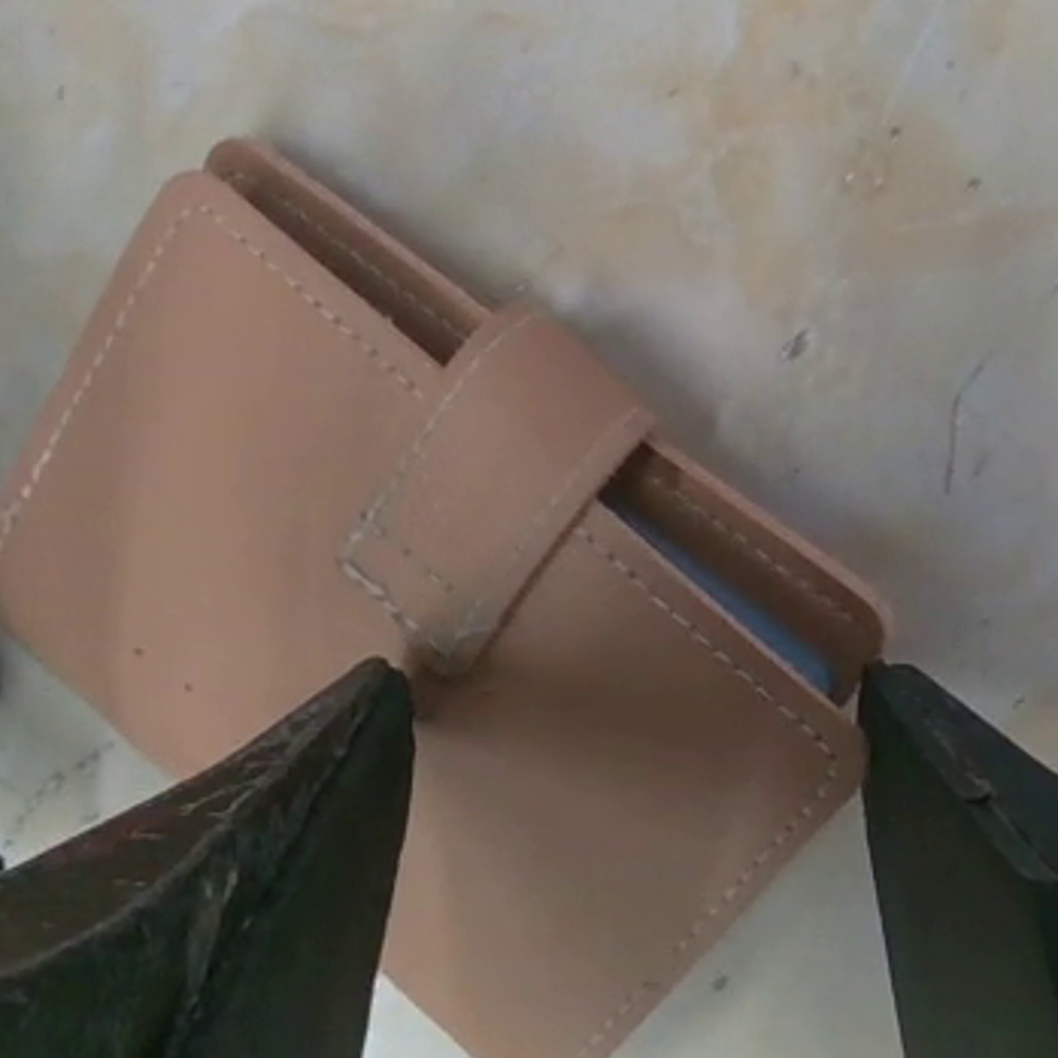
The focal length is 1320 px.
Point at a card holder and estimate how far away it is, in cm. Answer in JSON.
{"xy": [347, 474], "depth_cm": 15.1}
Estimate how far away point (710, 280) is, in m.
0.16
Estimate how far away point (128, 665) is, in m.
0.17
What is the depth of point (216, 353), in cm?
15.5
